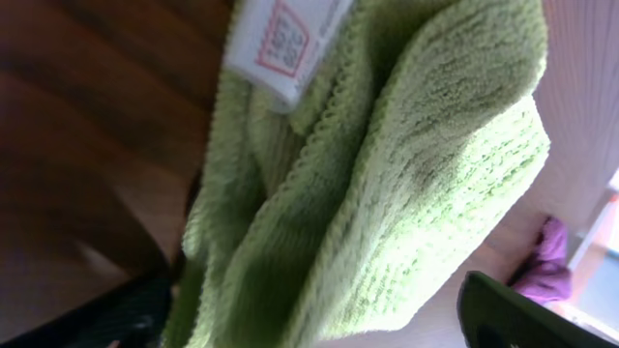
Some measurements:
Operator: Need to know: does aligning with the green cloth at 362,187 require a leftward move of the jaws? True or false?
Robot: false
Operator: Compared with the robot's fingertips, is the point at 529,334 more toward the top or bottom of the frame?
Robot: bottom
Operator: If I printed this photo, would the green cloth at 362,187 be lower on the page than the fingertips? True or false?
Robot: false
